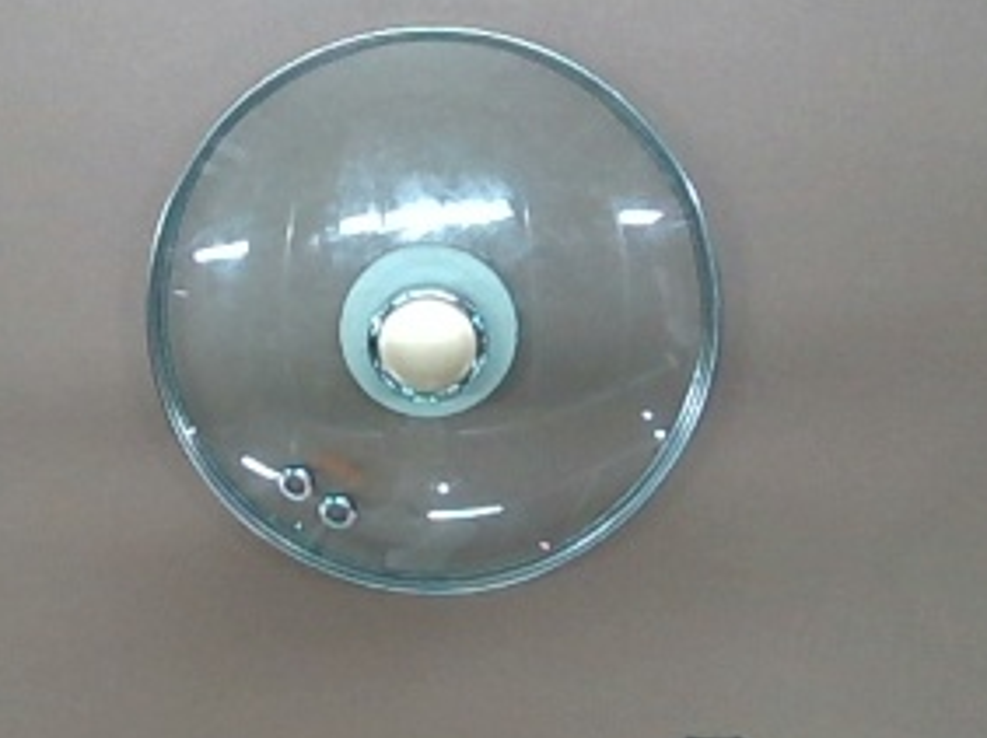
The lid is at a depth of 555 millimetres.
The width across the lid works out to 239 millimetres.
